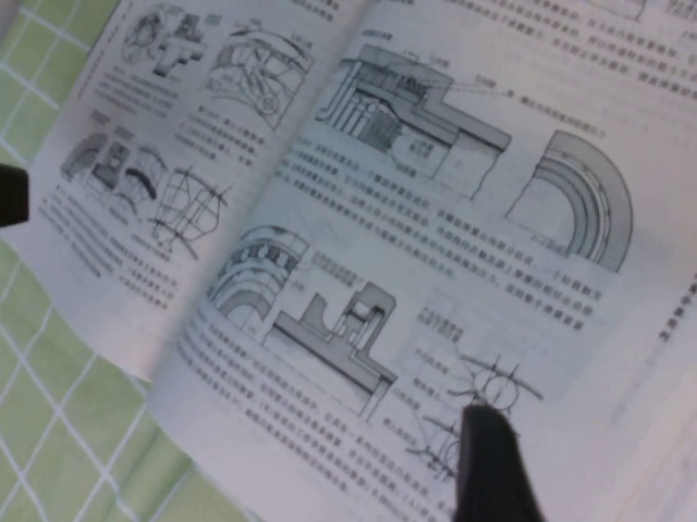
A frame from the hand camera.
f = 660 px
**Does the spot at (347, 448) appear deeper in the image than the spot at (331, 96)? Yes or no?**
No.

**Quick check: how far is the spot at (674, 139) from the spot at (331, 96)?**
Approximately 12.2 centimeters.

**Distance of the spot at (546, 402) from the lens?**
Approximately 20.0 centimeters.

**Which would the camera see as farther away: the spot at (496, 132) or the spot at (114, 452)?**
The spot at (114, 452).

